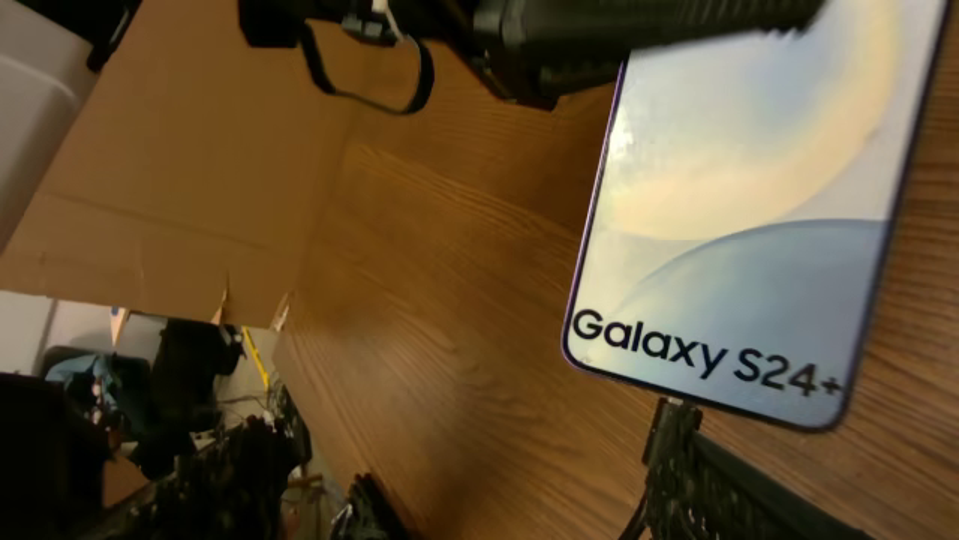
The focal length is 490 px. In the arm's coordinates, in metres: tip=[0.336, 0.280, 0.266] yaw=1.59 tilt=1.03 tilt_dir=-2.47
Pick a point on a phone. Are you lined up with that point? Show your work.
Phone: pixel (764, 120)
Going straight down, the gripper lands at: (813, 436)
Error right in the image ≈ 0.049 m, after correcting for the viewing angle (in raw pixels, the point is left of the landing spot)
Error up in the image ≈ 0.081 m
Image right, in the arm's axes = (cos(yaw), sin(yaw)) = (cos(1.59), sin(1.59)) = (-0.019, 1.000)
Image up, in the arm's axes = (-sin(yaw), cos(yaw)) = (-1.000, -0.019)
Move = error right · image right + error up · image up = 0.049 · (-0.019, 1.000) + 0.081 · (-1.000, -0.019) = (-0.082, 0.047) m
Goal = tip + move = (0.336, 0.280) + (-0.082, 0.047) = (0.254, 0.327) m
Distance to move = √((-0.082)² + 0.047²) = 0.095 m
Lined up (within 0.02 m)? 0.095 ≥ 0.02, so no
